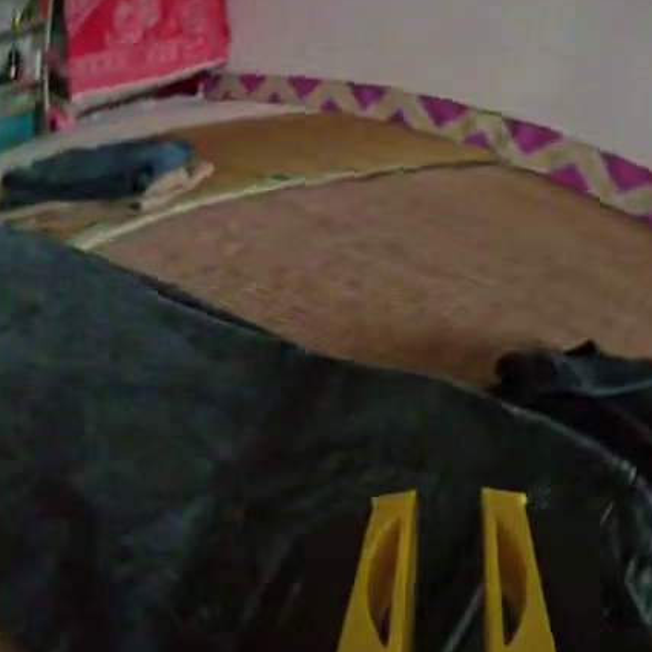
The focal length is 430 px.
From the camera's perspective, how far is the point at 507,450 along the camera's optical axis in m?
0.259

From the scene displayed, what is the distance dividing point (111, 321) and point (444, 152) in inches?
50.96

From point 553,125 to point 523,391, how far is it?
5.241 feet

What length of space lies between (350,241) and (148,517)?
533 mm

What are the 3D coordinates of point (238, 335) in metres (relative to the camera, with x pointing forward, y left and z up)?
(0.457, 0.088, -0.006)

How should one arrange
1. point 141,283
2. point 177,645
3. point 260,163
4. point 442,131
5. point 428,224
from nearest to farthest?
point 177,645, point 141,283, point 428,224, point 260,163, point 442,131

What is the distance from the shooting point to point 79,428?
358 mm

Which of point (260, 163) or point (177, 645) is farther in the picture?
point (260, 163)

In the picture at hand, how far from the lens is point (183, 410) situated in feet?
1.223

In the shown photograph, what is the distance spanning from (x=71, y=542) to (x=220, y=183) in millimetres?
826

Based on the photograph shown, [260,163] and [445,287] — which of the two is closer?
[445,287]

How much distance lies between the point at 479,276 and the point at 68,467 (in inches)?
22.77

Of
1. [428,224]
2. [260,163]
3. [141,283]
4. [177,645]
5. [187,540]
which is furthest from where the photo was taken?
[260,163]

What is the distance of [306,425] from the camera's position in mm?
346

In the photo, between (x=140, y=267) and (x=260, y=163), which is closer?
(x=140, y=267)

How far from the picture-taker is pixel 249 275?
0.603 metres

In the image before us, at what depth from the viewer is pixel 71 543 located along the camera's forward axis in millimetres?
256

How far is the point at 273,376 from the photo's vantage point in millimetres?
401

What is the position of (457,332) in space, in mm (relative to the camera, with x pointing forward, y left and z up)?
(513, -155, -3)

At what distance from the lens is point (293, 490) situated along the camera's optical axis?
0.291m

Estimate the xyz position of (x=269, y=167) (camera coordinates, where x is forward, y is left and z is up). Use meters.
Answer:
(1.080, 0.147, 0.383)

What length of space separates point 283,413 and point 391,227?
511 mm

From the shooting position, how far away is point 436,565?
0.211m
